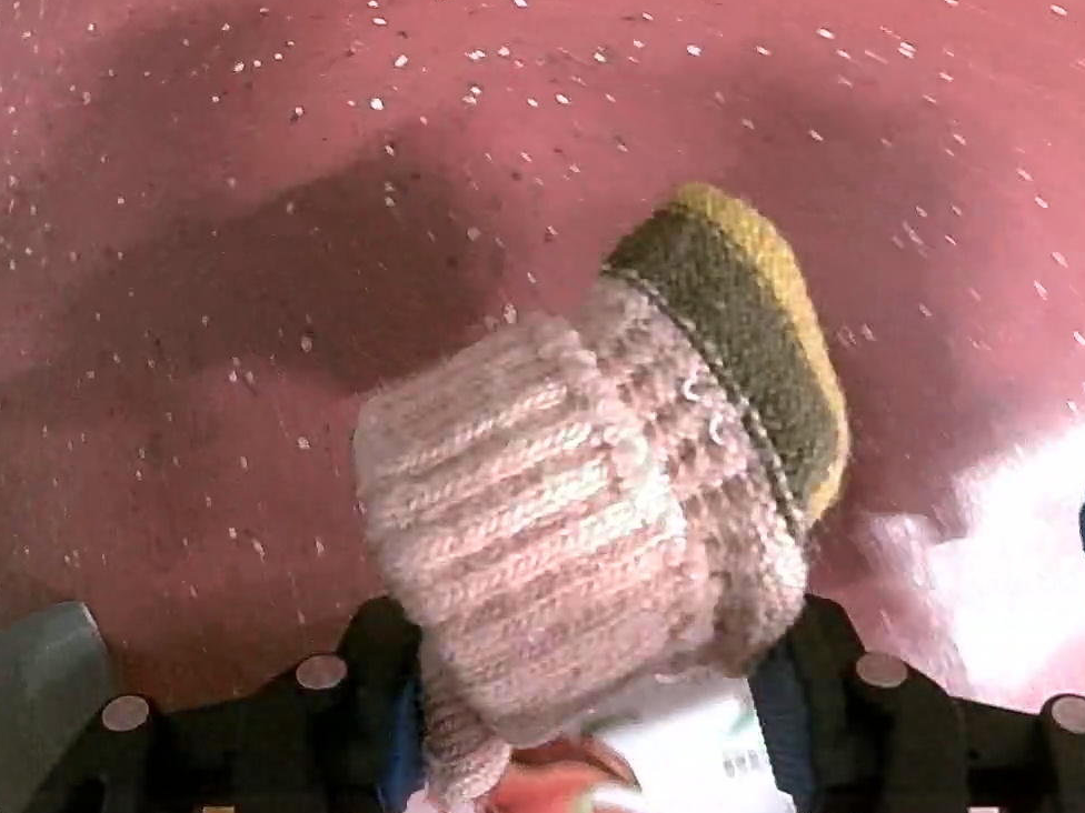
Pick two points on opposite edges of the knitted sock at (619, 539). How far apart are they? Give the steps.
Physical span ≈ 5.8 cm
Opposite edges: (514, 322), (686, 675)
Span in pixels = √((686 − 514)² + (675 − 322)²) = 393 px
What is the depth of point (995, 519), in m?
0.212
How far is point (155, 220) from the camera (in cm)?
19.6
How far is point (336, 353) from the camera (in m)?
0.194
